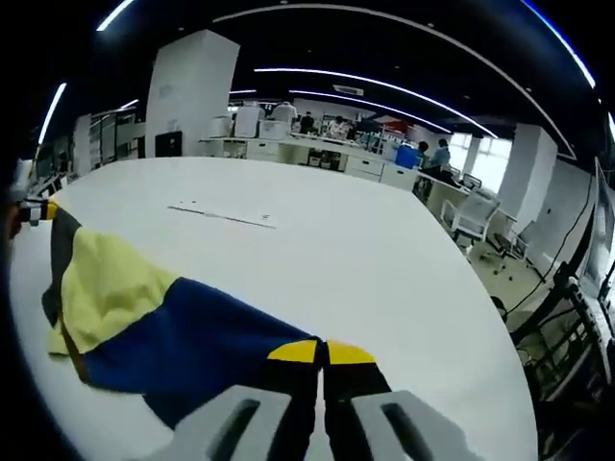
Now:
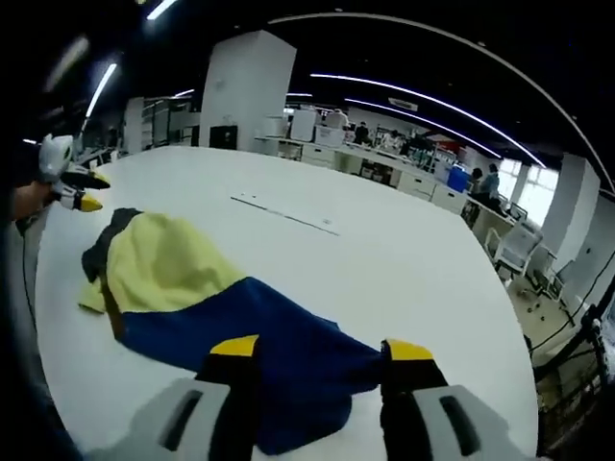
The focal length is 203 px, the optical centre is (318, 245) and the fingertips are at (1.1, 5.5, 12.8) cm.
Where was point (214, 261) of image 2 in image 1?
[145, 275]
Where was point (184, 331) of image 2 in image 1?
[130, 356]
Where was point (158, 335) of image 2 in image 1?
[111, 366]
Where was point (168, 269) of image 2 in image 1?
[105, 291]
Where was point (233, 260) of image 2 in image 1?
[166, 271]
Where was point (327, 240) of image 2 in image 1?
[269, 236]
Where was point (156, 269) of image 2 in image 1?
[95, 294]
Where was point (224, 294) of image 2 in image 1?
[160, 310]
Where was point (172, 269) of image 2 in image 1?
[110, 293]
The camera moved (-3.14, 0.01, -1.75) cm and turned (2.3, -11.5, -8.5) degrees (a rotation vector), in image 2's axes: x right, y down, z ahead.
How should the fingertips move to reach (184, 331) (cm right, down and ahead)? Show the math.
In image 1: (130, 356)
Lens distortion: too large to triangulate
Depth by eye ≈ 15.8 cm
Right of the camera ≈ -13.6 cm
Down from the camera ≈ 8.7 cm
Offset = (right, down, depth) - fingertips = (-13.6, 8.7, 15.8) - (1.1, 5.5, 12.8) = (-14.7, 3.2, 3.0) cm
Between the fingers? no
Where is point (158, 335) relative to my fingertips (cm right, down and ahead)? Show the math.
In image 1: (111, 366)
Lens distortion: too large to triangulate
Depth by eye ≈ 14.4 cm
Right of the camera ≈ -16.4 cm
Down from the camera ≈ 9.1 cm
Offset = (right, down, depth) - fingertips = (-16.4, 9.1, 14.4) - (1.1, 5.5, 12.8) = (-17.5, 3.6, 1.6) cm
Between the fingers? no
